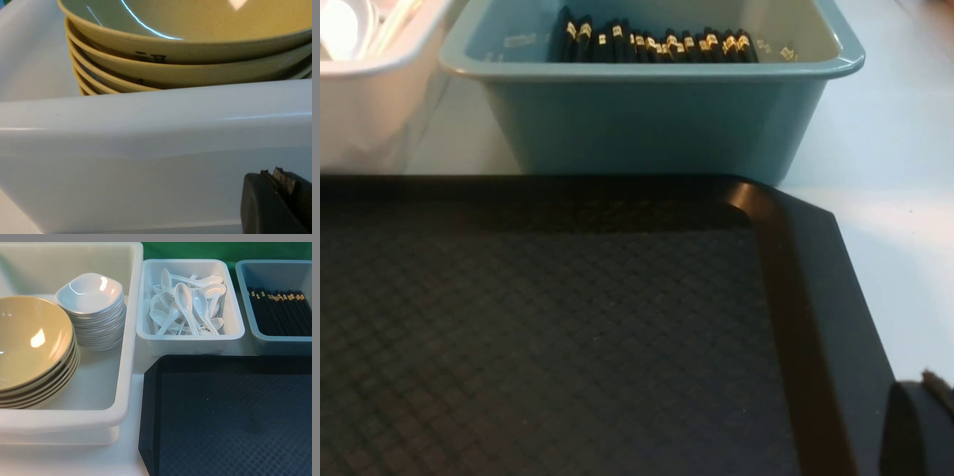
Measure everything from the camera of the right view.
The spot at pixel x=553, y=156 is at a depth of 0.410m.
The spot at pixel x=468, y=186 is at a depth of 0.413m.
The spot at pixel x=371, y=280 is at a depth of 0.361m.
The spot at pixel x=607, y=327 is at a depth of 0.324m.
